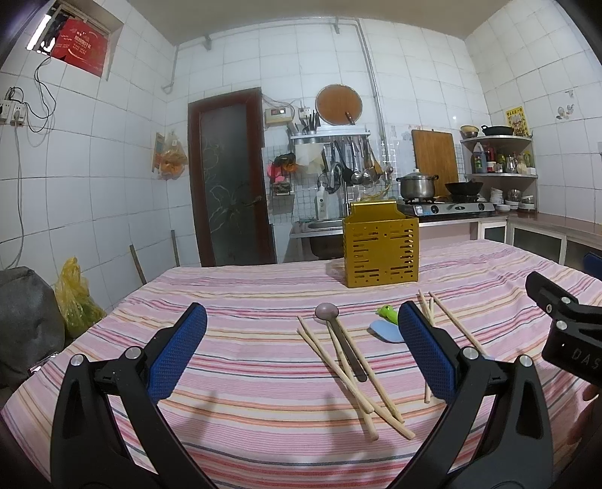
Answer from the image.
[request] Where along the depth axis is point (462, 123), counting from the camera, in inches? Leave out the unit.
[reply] 62.1
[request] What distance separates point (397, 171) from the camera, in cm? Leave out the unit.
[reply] 168.3
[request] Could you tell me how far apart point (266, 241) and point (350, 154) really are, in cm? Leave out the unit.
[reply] 92.4
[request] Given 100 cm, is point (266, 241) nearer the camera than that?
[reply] No.
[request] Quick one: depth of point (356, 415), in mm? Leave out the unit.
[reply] 157
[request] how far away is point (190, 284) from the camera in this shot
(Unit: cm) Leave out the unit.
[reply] 51.3
